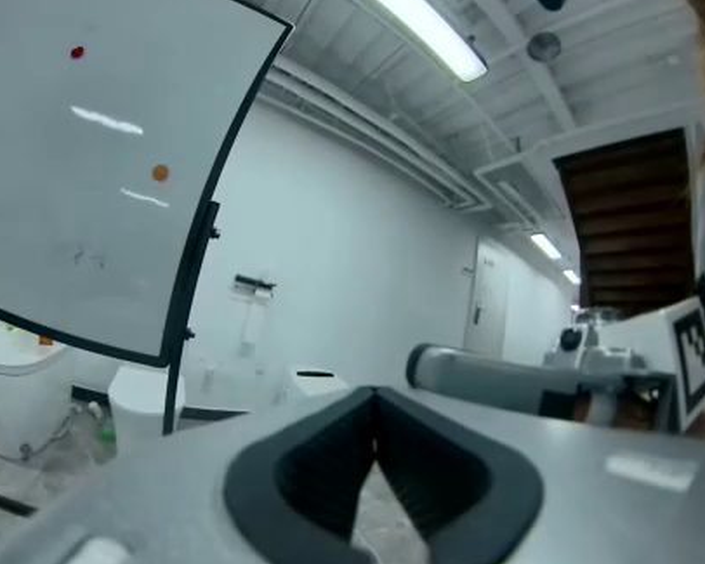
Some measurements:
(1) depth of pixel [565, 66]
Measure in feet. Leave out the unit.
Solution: 3.6
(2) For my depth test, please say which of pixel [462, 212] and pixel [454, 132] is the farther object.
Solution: pixel [462, 212]
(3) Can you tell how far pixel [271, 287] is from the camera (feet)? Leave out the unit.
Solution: 6.0
